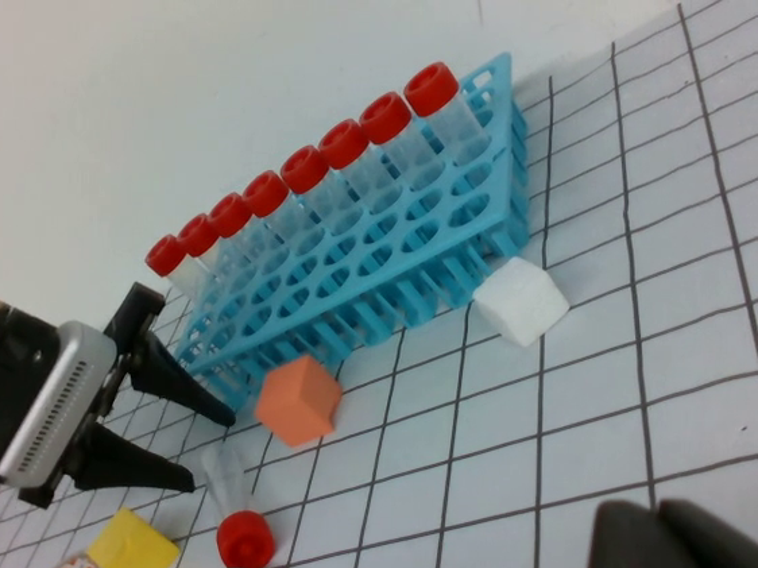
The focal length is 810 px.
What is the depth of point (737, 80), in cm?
46.3
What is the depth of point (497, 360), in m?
0.432
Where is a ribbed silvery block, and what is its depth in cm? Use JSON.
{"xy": [47, 406], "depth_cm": 40.1}
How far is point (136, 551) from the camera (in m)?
0.489
